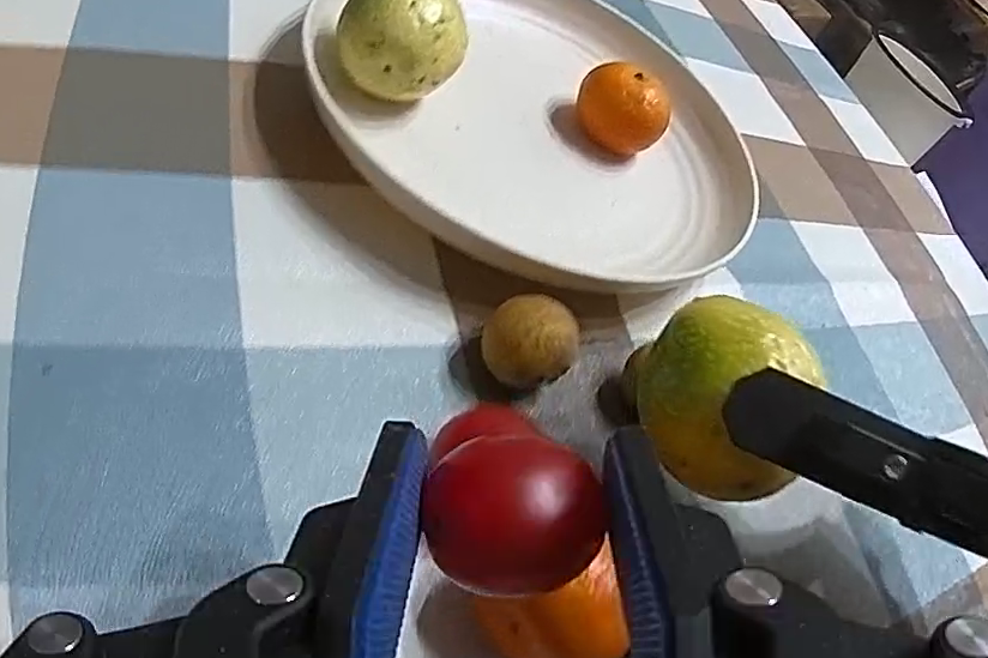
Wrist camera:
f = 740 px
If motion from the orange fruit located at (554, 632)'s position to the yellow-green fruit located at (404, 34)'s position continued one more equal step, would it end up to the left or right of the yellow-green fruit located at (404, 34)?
Left.
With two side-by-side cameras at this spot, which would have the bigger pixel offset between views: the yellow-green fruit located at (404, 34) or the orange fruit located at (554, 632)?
The orange fruit.
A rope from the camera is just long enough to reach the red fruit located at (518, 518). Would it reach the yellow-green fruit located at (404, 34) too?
No.
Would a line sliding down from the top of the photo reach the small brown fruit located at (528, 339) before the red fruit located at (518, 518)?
Yes.
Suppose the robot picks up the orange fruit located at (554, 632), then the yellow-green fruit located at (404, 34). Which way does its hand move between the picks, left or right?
Left.
